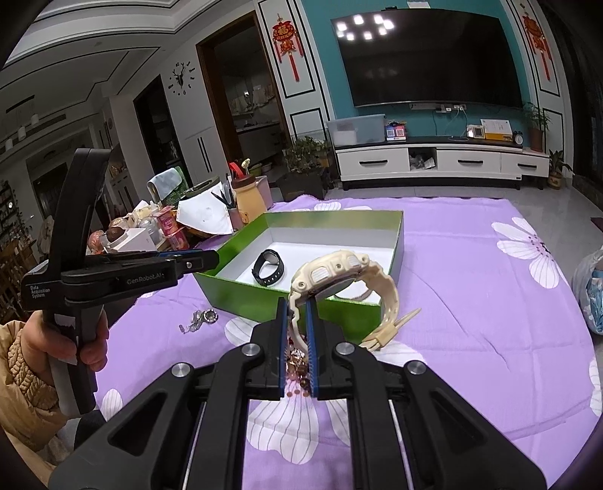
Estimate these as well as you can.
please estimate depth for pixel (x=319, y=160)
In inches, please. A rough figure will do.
81
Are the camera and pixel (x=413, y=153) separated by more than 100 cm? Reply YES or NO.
YES
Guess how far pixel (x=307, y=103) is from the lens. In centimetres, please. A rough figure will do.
193
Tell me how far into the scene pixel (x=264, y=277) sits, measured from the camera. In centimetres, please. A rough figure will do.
40
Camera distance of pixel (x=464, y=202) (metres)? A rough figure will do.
0.45
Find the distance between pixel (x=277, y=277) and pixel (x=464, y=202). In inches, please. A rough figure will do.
19
